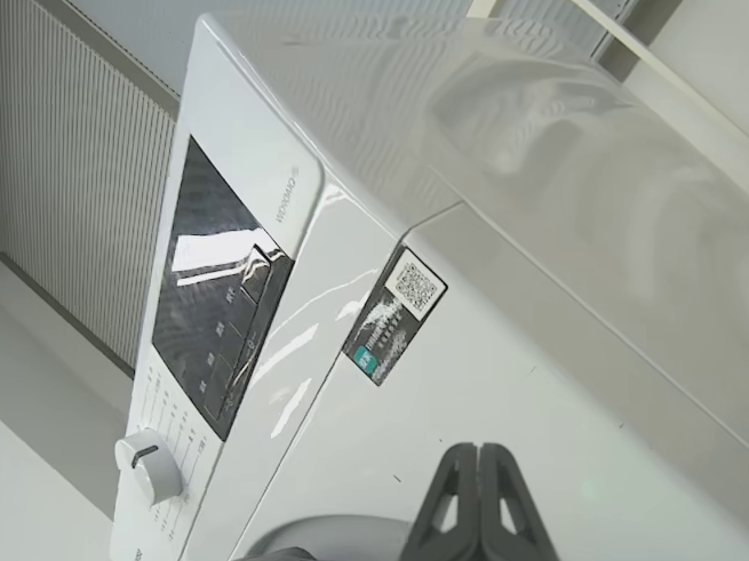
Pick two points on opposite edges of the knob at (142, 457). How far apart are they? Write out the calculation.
Real span ~ 5.1 cm
Edges: (131, 434), (164, 500)
Apparent span = sqrt((164 - 131)**2 + (500 - 434)**2) = 74 px
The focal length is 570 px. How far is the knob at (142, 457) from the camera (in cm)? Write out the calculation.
Depth = focal length * real span / apparent span = 570 * 5.1 / 74 = 39.3 cm
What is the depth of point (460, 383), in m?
0.23
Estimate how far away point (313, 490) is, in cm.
31.4
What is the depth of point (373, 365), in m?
0.25
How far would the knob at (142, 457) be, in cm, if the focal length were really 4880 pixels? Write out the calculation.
Depth = focal length * real span / apparent span = 4880 * 5.1 / 74 = 336.3 cm
